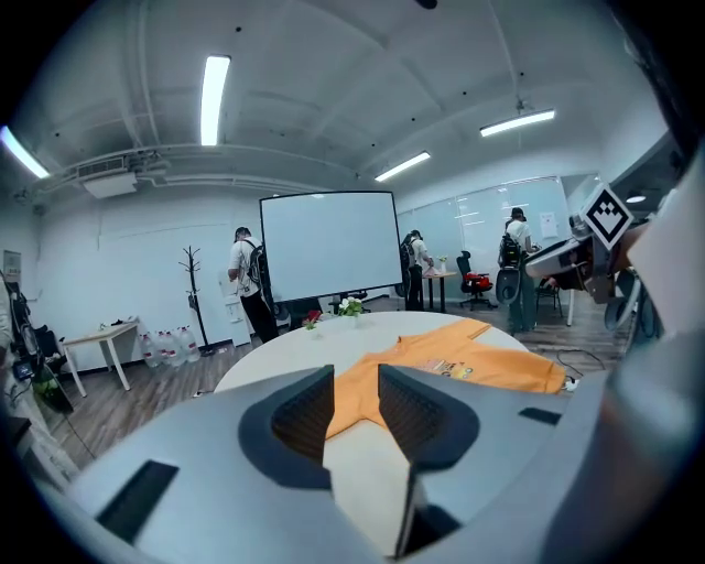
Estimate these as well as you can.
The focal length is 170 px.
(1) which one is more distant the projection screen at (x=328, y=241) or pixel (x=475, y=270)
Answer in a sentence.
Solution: Ranking the projection screen at (x=328, y=241) and pixel (x=475, y=270) by depth, the farther comes out as pixel (x=475, y=270).
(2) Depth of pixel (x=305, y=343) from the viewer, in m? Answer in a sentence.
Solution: Relative to the camera, pixel (x=305, y=343) sits at a depth of 0.688 m.
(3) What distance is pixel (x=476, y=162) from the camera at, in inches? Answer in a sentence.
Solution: From the viewpoint of this photo, pixel (x=476, y=162) is 99.0 in away.
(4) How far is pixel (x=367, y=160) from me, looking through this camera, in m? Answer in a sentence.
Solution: Pixel (x=367, y=160) sits 3.405 m from the camera.
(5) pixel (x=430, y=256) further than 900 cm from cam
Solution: Nope
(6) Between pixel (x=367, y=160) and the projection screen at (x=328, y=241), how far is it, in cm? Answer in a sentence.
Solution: The distance of the projection screen at (x=328, y=241) from pixel (x=367, y=160) is about 336.3 cm.
